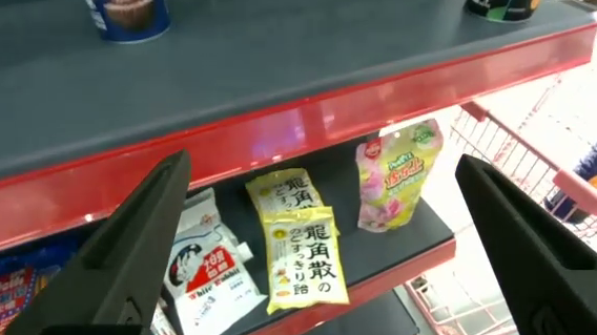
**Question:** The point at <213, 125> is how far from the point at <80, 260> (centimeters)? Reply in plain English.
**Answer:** The point at <80, 260> and the point at <213, 125> sit about 16.6 centimetres from each other.

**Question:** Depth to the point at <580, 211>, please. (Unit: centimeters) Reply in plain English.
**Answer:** From the viewpoint of this photo, the point at <580, 211> is 50.1 centimetres away.

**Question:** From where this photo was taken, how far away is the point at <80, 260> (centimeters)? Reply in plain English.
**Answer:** The depth of the point at <80, 260> is 7.8 centimetres.

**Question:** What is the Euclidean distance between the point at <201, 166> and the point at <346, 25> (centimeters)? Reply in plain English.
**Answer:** The point at <201, 166> and the point at <346, 25> sit about 20.2 centimetres from each other.

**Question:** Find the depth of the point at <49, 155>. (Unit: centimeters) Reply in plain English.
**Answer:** Judging by eye, the point at <49, 155> is 21.2 centimetres from the camera.

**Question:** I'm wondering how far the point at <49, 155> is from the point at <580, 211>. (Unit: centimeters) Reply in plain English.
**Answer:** Taking depth into account, the point at <580, 211> and the point at <49, 155> are 63.9 centimetres apart.

